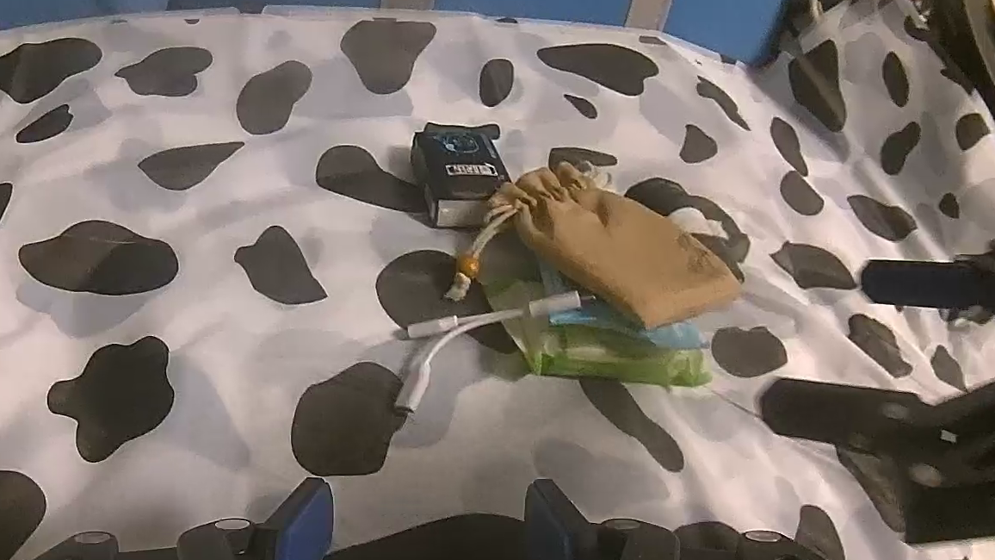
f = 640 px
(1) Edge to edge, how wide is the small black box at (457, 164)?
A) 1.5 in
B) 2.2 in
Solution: B)
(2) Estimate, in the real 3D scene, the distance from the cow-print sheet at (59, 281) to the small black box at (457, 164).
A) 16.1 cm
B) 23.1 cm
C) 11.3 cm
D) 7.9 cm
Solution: B)
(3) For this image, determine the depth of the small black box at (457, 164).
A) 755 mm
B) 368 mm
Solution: B)
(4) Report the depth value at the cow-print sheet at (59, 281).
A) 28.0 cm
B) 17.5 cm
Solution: A)
